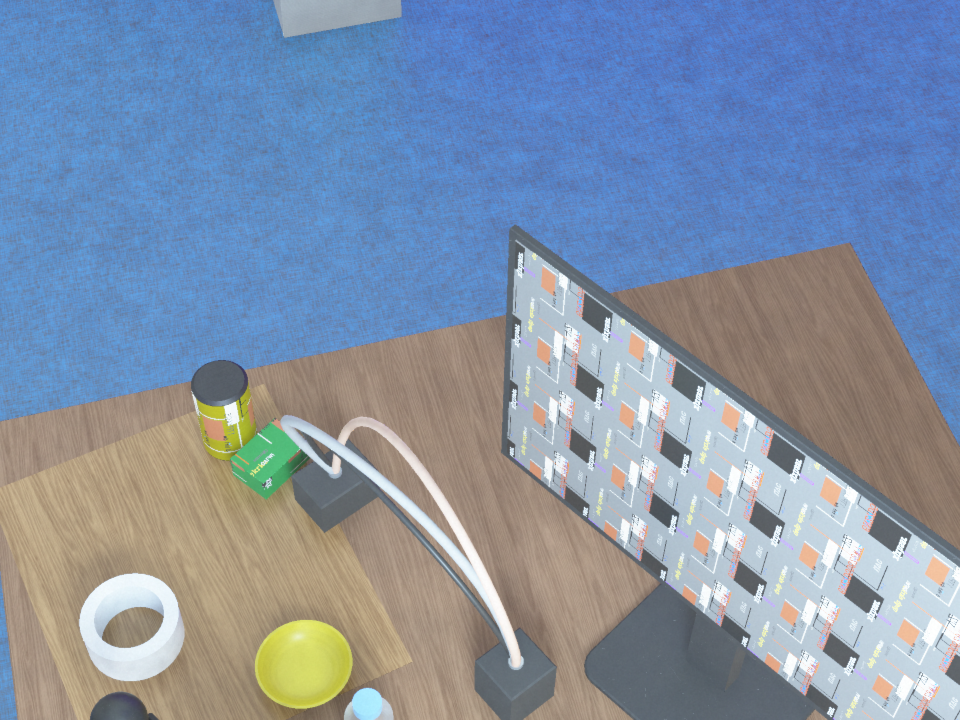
depth from camera for the bowl @ (303, 664)
Report lengths in feet.
Answer:
6.0 feet.
How far back from the lens is the monitor @ (720, 525) (feet)?
Answer:
5.1 feet.
The can @ (223, 407) and pixel (556, 381): which one is nearer to the camera?
Answer:
Pixel (556, 381).
Is it more than 3 feet from the camera to the box @ (268, 460)?
Answer:
Yes.
Measure the monitor @ (720, 525) to the bowl @ (303, 664), straight line. Report lengths in feet.
Answer:
1.7 feet.
Give me the depth of pixel (395, 239). Report lengths in feet.
Answer:
10.7 feet.
what is distance of pixel (626, 142) to the camera
Report lengths in feet.
Answer:
11.3 feet.
Where along the depth axis is pixel (724, 585), counting from the camera (feet)?
Answer:
5.3 feet.
